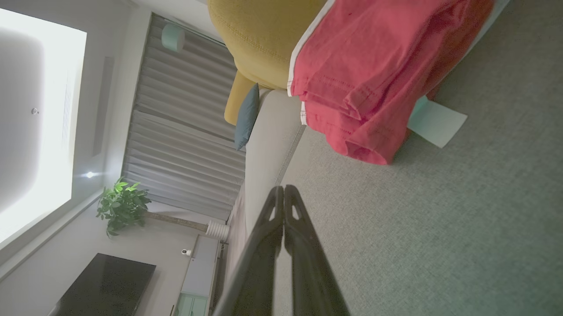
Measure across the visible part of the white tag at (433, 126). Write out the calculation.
True size: about 2.7 cm
Opposite edges: (427, 140), (443, 106)
Size in the image = sqrt((443 - 427)^2 + (140 - 106)^2) = 38 px
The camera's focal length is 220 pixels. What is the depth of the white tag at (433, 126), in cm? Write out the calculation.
Distance = focal length * true size / size in the image = 220 * 2.7 / 38 = 15.6 cm
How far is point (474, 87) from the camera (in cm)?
13.8
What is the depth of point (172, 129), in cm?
366.0
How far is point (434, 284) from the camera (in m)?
0.129
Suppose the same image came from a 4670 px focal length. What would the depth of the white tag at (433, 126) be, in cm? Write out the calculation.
Distance = focal length * true size / size in the image = 4670 * 2.7 / 38 = 331.8 cm
